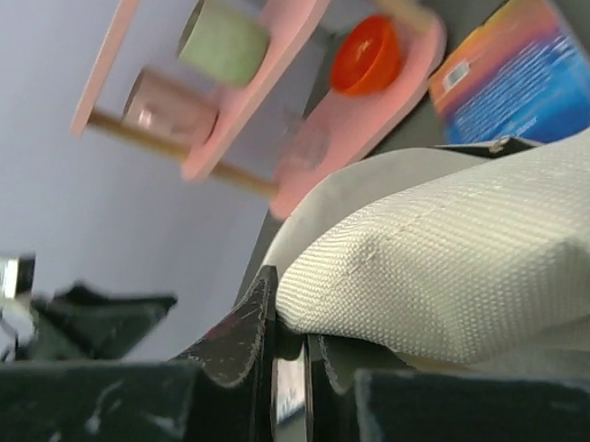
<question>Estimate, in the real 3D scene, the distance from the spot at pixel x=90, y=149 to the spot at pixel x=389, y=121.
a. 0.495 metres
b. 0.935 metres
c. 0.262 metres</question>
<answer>a.</answer>
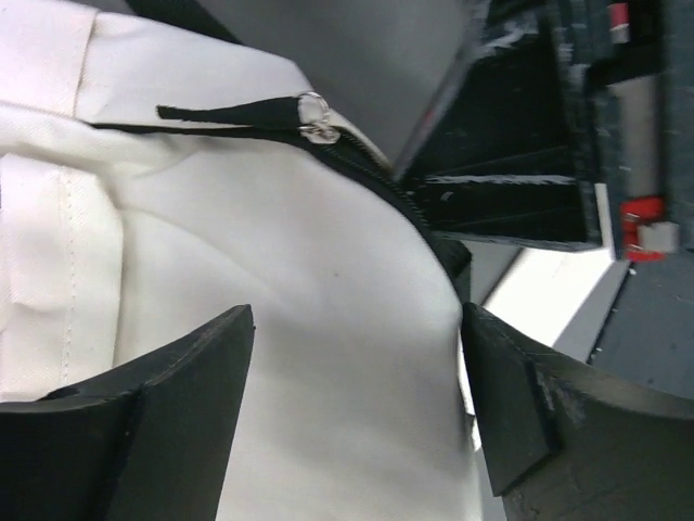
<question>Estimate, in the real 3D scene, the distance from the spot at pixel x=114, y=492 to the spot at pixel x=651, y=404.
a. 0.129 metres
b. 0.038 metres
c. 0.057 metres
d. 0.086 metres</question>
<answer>d.</answer>
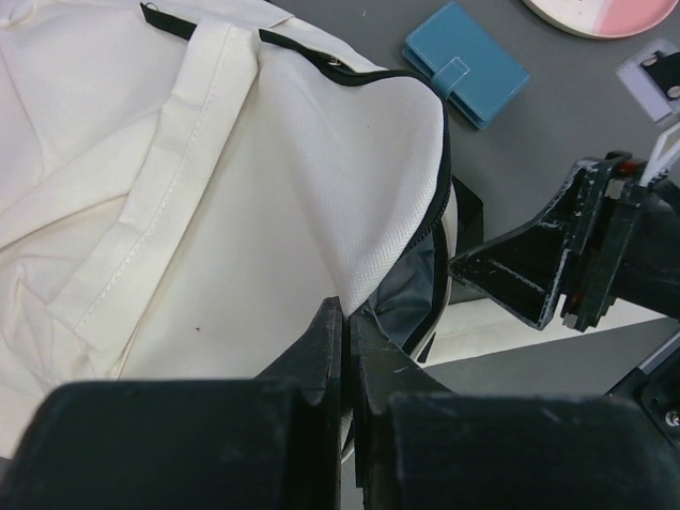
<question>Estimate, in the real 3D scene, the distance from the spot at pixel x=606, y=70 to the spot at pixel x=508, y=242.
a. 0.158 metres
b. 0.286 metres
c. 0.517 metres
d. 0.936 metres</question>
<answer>b.</answer>
